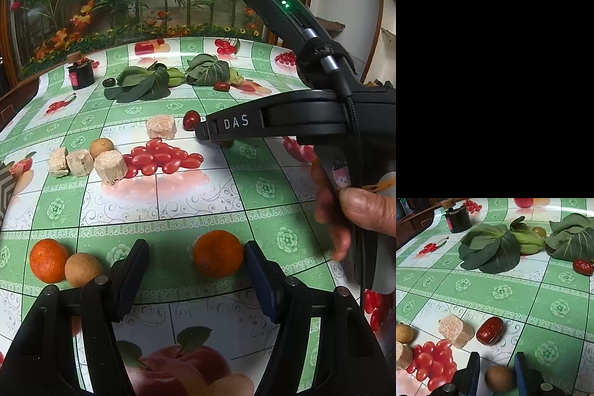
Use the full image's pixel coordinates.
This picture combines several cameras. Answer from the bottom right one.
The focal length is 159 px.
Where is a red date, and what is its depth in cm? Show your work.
Pixel: (490, 330)
Opposite edges: (482, 343), (500, 318)
Span in pixels = √((500 - 482)² + (343 - 318)²) = 31 px
True span ≈ 2.7 cm
Depth = focal length · true span / span in pixels = 159 · 2.7 / 31 = 13.8 cm
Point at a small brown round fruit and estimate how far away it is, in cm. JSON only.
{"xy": [499, 377], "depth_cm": 11.0}
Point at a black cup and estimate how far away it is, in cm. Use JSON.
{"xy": [458, 219], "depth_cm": 31.6}
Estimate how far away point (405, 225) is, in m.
1.102
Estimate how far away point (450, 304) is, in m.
0.189
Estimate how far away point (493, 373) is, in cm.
11.2
